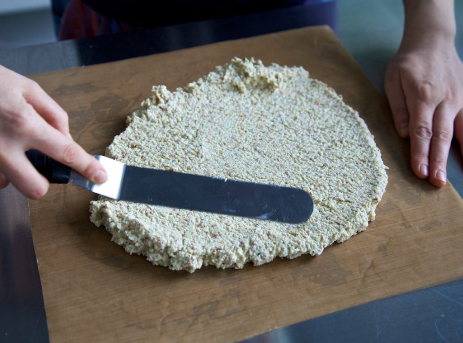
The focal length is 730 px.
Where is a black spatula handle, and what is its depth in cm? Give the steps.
Position in the image: (49, 167)
Opposite edges: (25, 151), (68, 180)
Apparent size = sqrt((68 - 25)^2 + (180 - 151)^2) = 52 px
True size: about 4.6 cm
Distance from the camera = focal length * true size / apparent size = 730 * 4.6 / 52 = 64.6 cm
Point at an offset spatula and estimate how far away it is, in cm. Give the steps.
Position in the image: (186, 191)
Opposite edges: (33, 164), (313, 207)
Apparent size = sqrt((313 - 33)^2 + (207 - 164)^2) = 283 px
True size: about 27.2 cm
Distance from the camera = focal length * true size / apparent size = 730 * 27.2 / 283 = 70.2 cm
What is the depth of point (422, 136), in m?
0.785
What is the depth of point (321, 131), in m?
0.786
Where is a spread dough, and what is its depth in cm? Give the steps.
Position in the image: (248, 150)
Opposite edges: (92, 201), (375, 145)
Apparent size = sqrt((375 - 92)^2 + (201 - 145)^2) = 288 px
True size: about 29.8 cm
Distance from the camera = focal length * true size / apparent size = 730 * 29.8 / 288 = 75.5 cm
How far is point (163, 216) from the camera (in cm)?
70.0
